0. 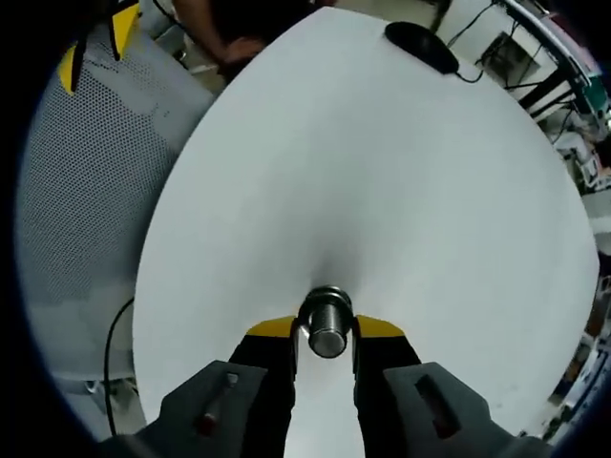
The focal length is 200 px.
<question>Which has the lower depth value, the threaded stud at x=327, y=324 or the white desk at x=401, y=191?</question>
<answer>The threaded stud.</answer>
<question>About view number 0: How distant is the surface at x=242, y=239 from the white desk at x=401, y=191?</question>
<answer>Approx. 138 mm.</answer>
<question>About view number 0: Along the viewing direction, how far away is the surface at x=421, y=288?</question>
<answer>Approx. 152 mm.</answer>
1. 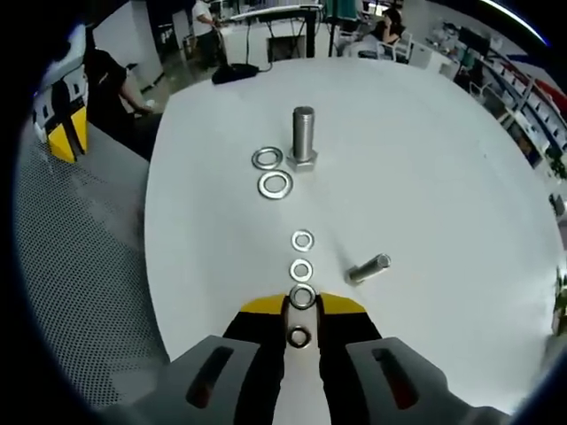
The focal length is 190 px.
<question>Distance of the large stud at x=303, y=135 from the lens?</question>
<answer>Approx. 162 mm.</answer>
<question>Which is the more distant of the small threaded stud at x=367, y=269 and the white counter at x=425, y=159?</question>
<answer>The white counter.</answer>
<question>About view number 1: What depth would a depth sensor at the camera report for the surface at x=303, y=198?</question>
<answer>Approx. 183 mm.</answer>
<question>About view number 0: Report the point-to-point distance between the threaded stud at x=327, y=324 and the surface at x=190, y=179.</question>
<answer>Approx. 175 mm.</answer>
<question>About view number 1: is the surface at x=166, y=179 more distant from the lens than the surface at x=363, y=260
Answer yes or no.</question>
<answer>Yes.</answer>
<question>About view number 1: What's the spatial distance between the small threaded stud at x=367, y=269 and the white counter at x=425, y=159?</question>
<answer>Approx. 207 mm.</answer>
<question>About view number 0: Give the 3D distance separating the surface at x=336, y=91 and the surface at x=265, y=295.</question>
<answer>Approx. 200 mm.</answer>
